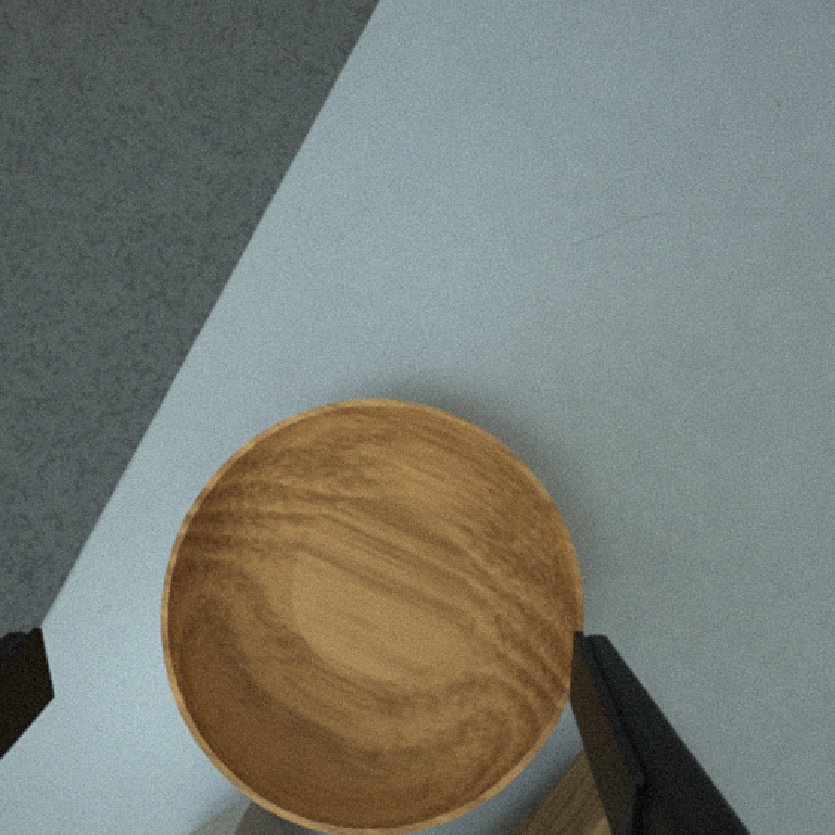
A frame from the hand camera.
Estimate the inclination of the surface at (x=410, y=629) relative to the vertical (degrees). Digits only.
90
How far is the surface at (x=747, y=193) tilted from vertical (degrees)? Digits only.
90
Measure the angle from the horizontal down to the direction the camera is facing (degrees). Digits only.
82
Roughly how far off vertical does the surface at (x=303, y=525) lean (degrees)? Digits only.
60
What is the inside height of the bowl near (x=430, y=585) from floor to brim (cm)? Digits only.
3.5
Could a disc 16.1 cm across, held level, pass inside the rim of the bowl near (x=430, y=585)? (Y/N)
N
